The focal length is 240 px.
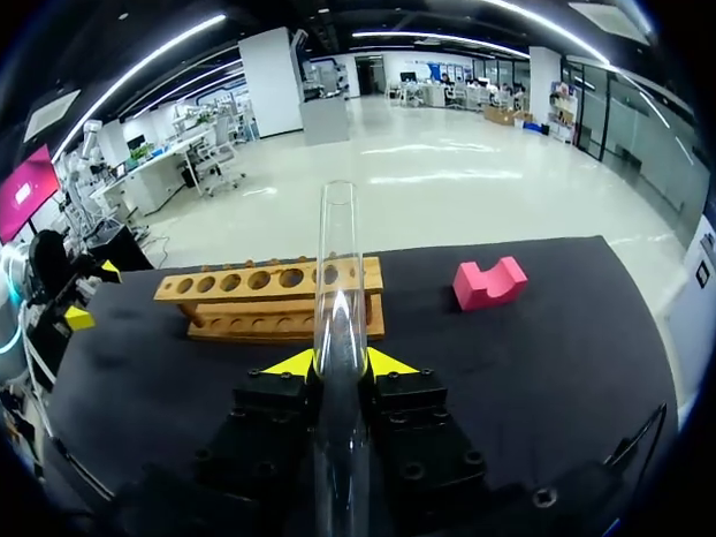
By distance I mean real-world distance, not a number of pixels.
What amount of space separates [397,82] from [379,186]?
499.3 centimetres

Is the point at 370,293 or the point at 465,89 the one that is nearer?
the point at 370,293

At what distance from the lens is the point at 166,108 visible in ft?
11.623

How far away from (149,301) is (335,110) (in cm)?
365.0

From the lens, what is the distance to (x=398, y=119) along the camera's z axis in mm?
4133

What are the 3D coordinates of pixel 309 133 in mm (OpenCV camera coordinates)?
(-731, -2067, 3256)

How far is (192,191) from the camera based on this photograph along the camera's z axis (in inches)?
110.47

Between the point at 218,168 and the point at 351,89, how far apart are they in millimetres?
4551

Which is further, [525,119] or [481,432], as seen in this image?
[525,119]

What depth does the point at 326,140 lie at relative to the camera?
3.352 meters

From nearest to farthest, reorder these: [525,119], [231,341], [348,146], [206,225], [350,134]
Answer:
[231,341]
[206,225]
[348,146]
[350,134]
[525,119]

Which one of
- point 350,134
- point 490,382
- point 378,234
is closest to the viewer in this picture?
point 490,382

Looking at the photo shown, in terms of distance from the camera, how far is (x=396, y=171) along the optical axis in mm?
2472

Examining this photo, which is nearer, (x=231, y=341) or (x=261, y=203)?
(x=231, y=341)

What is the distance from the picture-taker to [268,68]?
326.9cm

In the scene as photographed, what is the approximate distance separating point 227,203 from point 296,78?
319.6cm

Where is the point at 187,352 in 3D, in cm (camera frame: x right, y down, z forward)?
(-20.9, 10.5, 23.3)

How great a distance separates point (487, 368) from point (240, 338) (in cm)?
26.5

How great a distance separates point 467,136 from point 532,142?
1.636 meters

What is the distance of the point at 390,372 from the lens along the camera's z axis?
84 mm

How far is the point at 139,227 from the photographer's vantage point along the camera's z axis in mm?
2107

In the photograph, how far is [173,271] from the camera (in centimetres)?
34.5

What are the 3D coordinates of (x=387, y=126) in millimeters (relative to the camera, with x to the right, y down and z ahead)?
(548, -2537, 3805)
